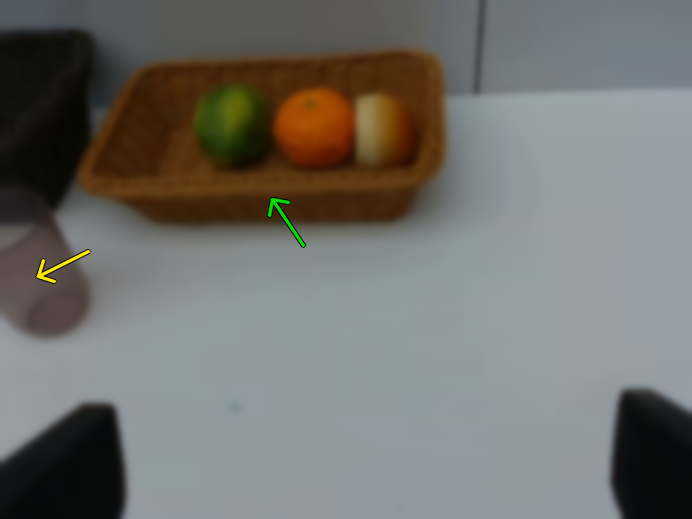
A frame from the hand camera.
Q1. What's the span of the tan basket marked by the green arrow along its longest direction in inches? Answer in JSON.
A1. {"value_in": 10.3}

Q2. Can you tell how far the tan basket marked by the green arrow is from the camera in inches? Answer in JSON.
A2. {"value_in": 18.4}

